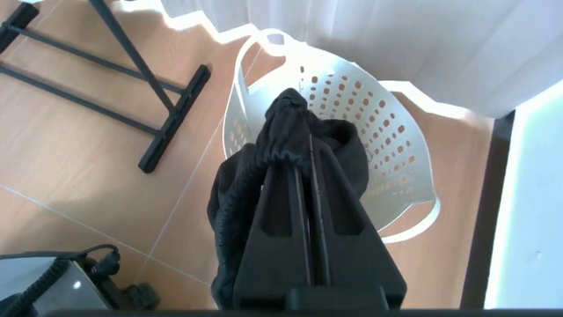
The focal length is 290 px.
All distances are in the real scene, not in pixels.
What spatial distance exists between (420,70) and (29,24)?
1390 millimetres

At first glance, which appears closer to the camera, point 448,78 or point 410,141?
point 410,141

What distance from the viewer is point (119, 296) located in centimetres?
56.6

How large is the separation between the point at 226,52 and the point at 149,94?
30.2cm

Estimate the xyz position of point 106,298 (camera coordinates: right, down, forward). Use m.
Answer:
(-0.327, 0.268, 0.539)

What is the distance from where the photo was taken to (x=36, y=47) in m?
1.02

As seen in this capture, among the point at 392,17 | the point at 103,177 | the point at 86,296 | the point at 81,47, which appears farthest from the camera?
the point at 81,47

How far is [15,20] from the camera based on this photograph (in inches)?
40.87

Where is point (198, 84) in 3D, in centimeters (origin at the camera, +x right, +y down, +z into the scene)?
(-26.6, -24.1, 94.9)

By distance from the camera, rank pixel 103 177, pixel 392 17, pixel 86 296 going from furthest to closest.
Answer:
pixel 103 177, pixel 392 17, pixel 86 296

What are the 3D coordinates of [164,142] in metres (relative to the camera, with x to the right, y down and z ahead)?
(-0.352, -0.048, 0.879)

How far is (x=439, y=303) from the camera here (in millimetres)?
745

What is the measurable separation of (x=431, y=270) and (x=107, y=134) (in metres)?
1.04

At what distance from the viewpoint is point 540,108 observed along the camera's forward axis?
0.75 m

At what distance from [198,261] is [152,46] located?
0.77 meters

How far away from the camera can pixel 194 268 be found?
774 millimetres

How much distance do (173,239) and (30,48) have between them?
89.1cm

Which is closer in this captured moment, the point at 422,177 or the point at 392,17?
the point at 422,177

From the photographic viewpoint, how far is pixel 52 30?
1051 mm

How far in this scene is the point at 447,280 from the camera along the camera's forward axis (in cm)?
76.3

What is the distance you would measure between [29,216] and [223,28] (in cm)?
84.0

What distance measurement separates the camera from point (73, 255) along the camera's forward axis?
1.852ft

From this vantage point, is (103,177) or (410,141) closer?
(410,141)
